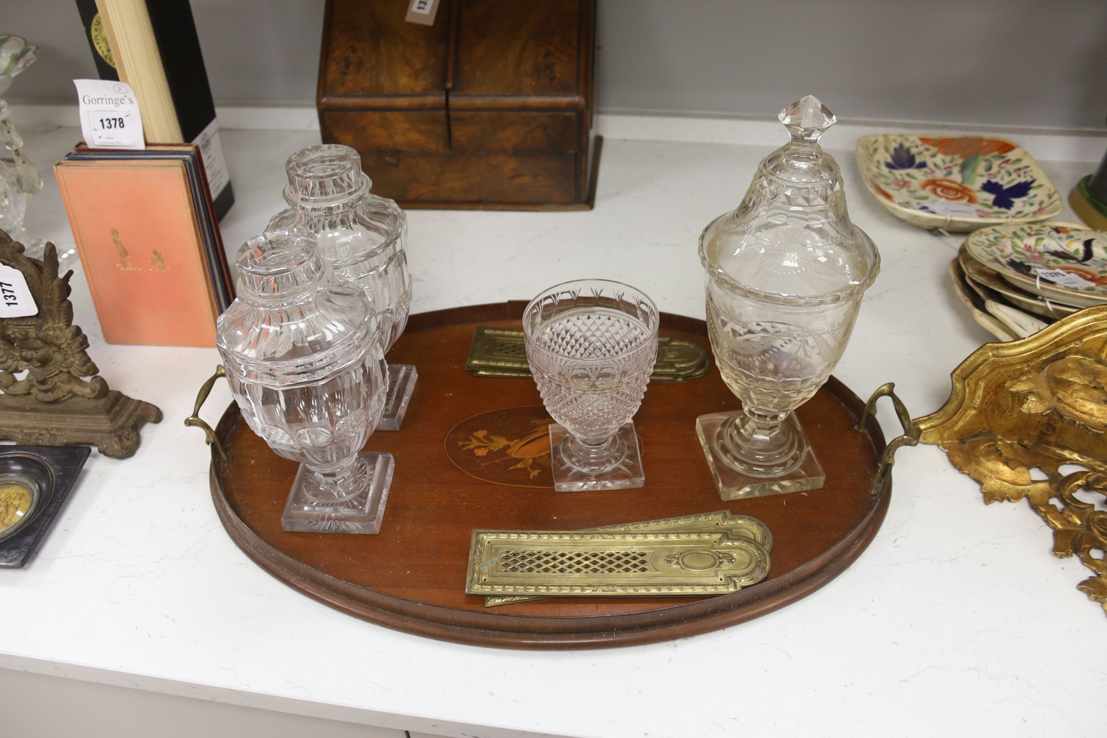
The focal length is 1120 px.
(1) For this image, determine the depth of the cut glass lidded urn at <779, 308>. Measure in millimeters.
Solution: Roughly 816 millimeters.
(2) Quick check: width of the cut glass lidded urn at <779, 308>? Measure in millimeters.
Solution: Roughly 118 millimeters.
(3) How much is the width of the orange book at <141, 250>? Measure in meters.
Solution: Roughly 0.115 meters.
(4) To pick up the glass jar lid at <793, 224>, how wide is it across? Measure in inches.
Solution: Roughly 4.8 inches.
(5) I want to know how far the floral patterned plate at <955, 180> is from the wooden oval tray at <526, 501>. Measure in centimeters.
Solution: Roughly 71.3 centimeters.
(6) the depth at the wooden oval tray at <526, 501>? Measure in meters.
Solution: Roughly 0.910 meters.
